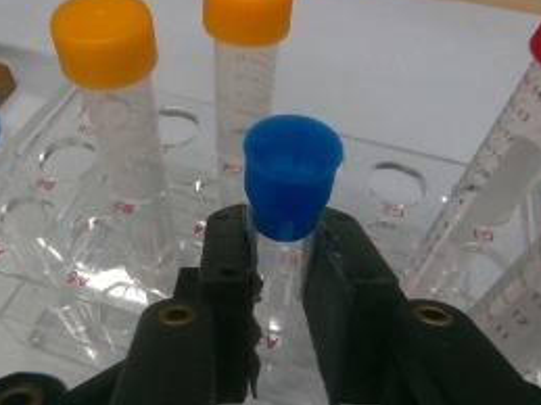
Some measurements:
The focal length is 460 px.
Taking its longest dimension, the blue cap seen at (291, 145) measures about 2 cm.
